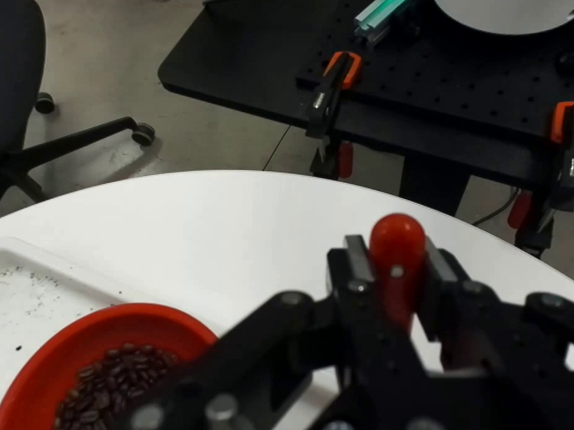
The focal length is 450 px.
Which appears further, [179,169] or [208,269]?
[179,169]

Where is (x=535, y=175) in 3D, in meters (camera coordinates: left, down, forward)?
(-0.212, -0.033, 0.380)

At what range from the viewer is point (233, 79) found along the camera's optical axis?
48.1 centimetres

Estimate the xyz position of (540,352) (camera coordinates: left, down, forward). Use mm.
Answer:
(-53, 29, 92)

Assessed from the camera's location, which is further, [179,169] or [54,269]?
[179,169]

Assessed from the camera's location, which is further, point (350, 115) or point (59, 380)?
point (350, 115)

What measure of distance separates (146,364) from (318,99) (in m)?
0.252

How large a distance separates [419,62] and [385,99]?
56mm

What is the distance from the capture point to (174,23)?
1662 mm

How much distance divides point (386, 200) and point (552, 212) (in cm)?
13.5

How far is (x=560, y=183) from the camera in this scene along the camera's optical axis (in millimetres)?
330

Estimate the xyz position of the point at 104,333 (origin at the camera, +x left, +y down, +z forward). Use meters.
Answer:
(0.128, 0.083, 0.322)

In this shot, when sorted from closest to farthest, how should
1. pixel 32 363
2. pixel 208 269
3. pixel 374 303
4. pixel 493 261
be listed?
pixel 374 303
pixel 32 363
pixel 493 261
pixel 208 269

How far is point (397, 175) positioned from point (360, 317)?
1163 mm

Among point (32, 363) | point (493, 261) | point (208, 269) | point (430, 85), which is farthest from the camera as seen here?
point (430, 85)

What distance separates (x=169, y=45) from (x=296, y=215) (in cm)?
141.0

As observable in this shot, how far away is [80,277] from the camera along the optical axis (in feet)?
1.198

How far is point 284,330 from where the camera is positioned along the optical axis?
0.355 ft

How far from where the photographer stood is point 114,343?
0.331 meters

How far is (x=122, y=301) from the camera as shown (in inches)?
13.97

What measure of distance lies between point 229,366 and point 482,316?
0.062 m

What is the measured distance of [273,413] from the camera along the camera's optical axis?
11.2cm

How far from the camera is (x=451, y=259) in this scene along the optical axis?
14.8cm
